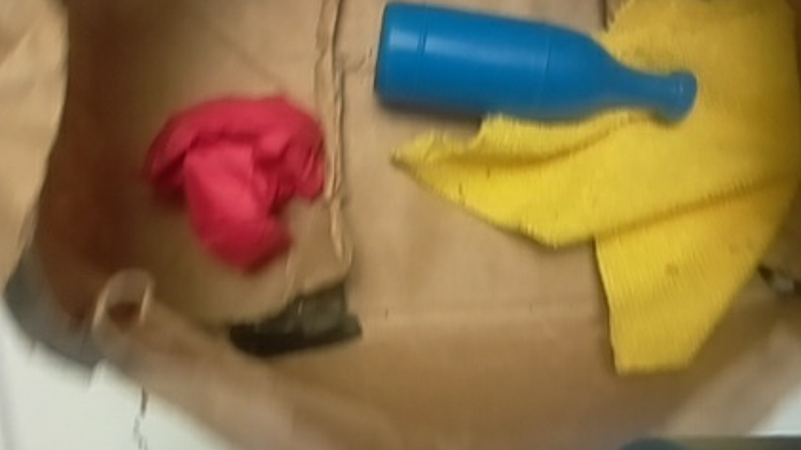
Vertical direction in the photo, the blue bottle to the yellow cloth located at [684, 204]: down.
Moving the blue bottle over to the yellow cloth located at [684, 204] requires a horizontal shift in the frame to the right.
